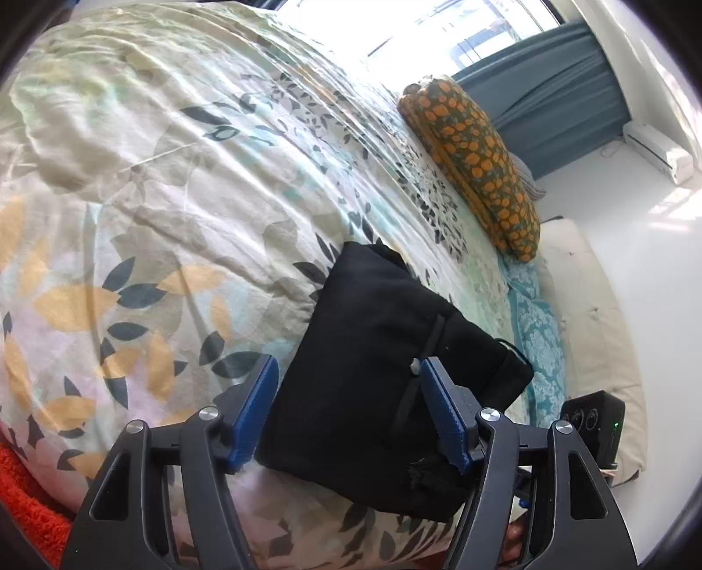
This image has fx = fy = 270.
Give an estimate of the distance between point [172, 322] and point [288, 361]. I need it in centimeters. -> about 8.4 centimeters
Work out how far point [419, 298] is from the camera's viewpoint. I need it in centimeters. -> about 21.3 centimeters
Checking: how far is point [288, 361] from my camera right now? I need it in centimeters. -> about 18.3 centimeters
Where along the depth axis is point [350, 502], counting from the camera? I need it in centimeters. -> about 16.6 centimeters
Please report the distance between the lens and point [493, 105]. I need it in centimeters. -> about 157.1 centimeters
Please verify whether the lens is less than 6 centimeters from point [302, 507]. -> no
